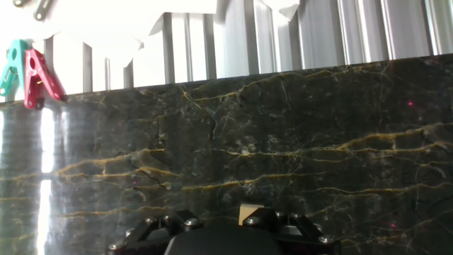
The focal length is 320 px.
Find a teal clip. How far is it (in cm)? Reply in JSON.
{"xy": [15, 68], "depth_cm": 30.3}
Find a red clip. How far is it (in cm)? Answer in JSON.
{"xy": [38, 76], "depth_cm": 29.9}
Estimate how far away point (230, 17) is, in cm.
30.2
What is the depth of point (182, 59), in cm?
30.1
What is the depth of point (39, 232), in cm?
28.9
